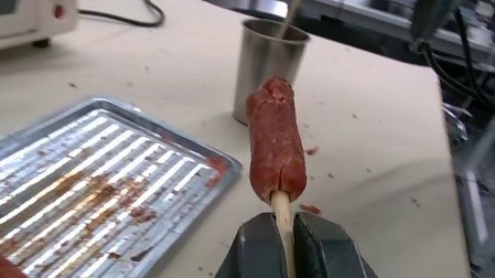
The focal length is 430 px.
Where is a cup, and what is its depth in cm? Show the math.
Location: (268, 67)
Edges: (237, 70), (295, 77)
Apparent size = √((295 - 237)² + (77 - 70)²) = 58 px
True size ≈ 5.3 cm
Distance = focal length × true size / apparent size = 430 × 5.3 / 58 = 39.3 cm
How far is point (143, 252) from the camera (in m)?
0.243
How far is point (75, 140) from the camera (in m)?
0.315
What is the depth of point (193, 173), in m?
0.316
